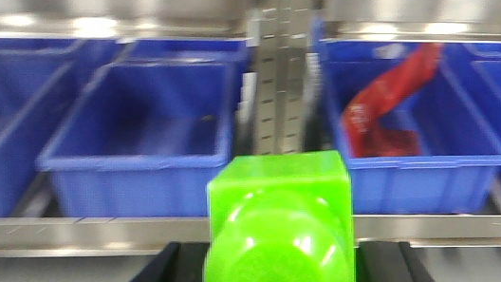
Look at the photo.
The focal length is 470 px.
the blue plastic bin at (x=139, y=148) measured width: 39cm.
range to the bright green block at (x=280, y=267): 9cm.
